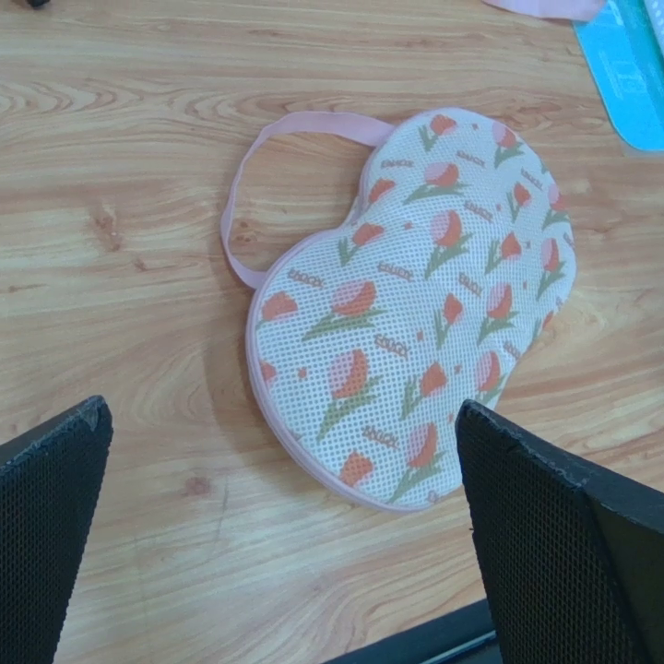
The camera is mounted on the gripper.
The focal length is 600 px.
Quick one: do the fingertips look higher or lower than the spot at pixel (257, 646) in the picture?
Higher

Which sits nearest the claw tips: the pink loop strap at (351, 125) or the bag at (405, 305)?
The bag

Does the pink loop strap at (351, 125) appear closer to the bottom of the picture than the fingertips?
No

